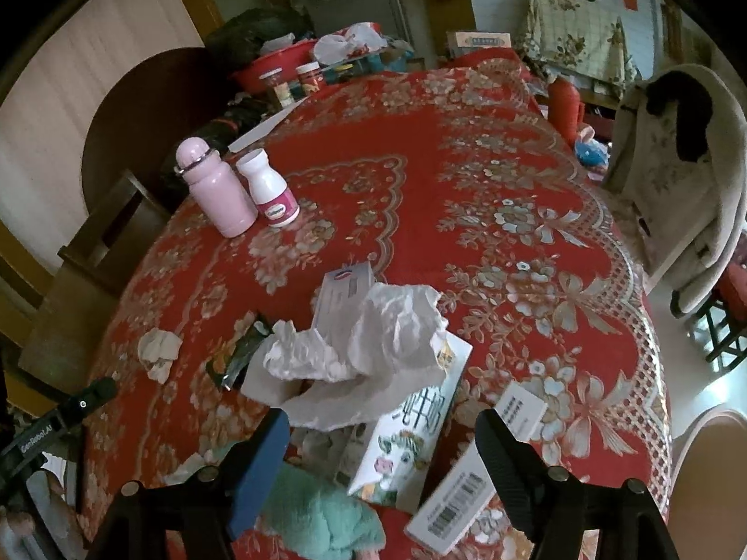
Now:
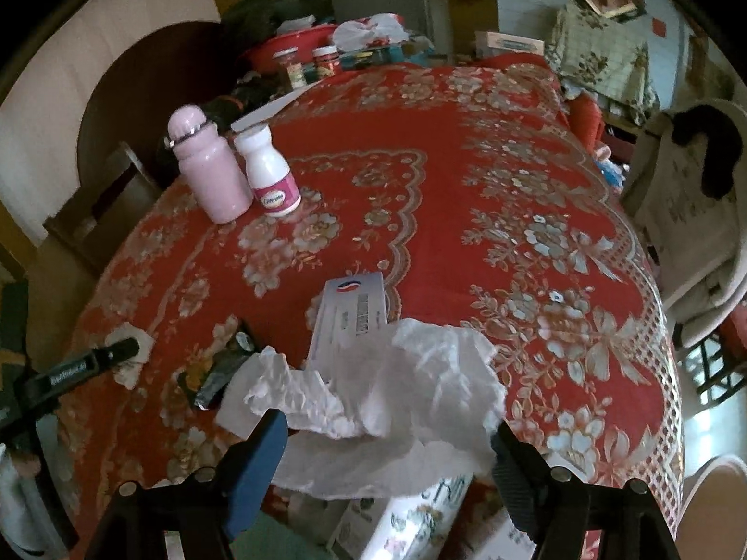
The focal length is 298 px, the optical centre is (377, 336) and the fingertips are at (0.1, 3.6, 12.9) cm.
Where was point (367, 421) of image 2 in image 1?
[354, 361]
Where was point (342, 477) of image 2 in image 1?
[340, 413]
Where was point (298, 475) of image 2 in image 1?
[307, 416]
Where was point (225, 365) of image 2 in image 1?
[246, 348]
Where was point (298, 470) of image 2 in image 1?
[307, 414]
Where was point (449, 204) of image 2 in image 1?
[426, 199]
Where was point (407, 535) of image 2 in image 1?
[393, 456]
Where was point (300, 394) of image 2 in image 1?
[304, 347]
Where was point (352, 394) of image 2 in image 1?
[342, 343]
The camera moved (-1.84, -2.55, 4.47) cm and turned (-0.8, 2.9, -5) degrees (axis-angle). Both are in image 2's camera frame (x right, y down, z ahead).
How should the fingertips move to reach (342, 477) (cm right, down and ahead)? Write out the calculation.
In image 1: (340, 413)
Lens distortion: too large to triangulate
Depth by eye ≈ 12.2 cm
Right of the camera ≈ -1.5 cm
Down from the camera ≈ 6.3 cm
Offset = (right, down, depth) − fingertips = (-1.5, 6.3, 12.2) − (0.1, 3.6, 12.9) = (-1.6, 2.7, -0.7) cm
If I closed now, would that point be between the fingertips? no
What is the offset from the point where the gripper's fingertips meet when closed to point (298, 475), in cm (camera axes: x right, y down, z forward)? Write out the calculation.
In image 1: (307, 416)
Lens distortion: too large to triangulate
Depth by eye ≈ 13.1 cm
Right of the camera ≈ -3.9 cm
Down from the camera ≈ 6.8 cm
Offset = (right, down, depth) − fingertips = (-3.9, 6.8, 13.1) − (0.1, 3.6, 12.9) = (-4.0, 3.2, 0.2) cm
If I closed now, would that point be between the fingertips? no
